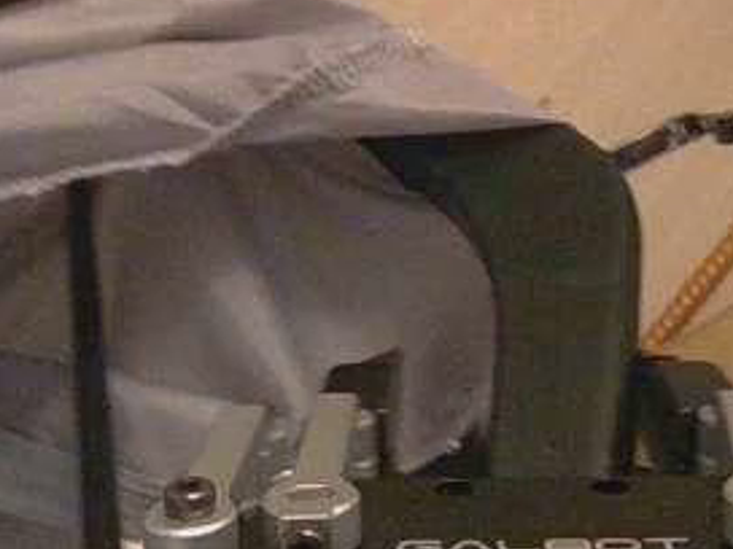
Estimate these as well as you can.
Question: Along the viewing direction, how far away is the surface at (x=429, y=4)? [meters] A rough figure will do. Tell me briefly.
Answer: The surface at (x=429, y=4) has a depth from the camera of 1.8 m.

Question: Guess how far the surface at (x=661, y=318) is from the lens. [meters] A rough figure will do. Tell me briefly.
Answer: Relative to the camera, the surface at (x=661, y=318) sits at a depth of 1.8 m.

Question: From where this photo was taken, how far away is the surface at (x=723, y=262)? [meters] A rough figure will do. Tell me briefly.
Answer: The range from the camera to the surface at (x=723, y=262) is 1.8 m.

Question: Find the distance between the surface at (x=704, y=248) and the camera. [meters] A rough figure will do. Tell me briefly.
Answer: The z-distance from the camera to the surface at (x=704, y=248) is 1.8 m.

Question: Checking: how far is the surface at (x=591, y=71) from my camera right now? [meters] A rough figure will do. Tell me briefly.
Answer: The z-distance from the camera to the surface at (x=591, y=71) is 1.8 m.

